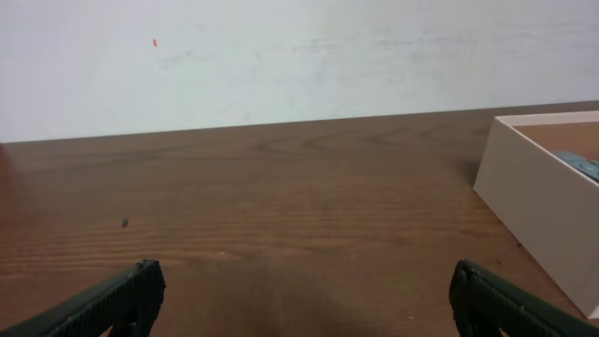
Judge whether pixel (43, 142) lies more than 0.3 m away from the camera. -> Yep.
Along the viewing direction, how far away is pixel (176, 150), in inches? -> 21.2
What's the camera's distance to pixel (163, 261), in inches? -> 12.7
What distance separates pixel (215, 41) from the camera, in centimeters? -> 51.7
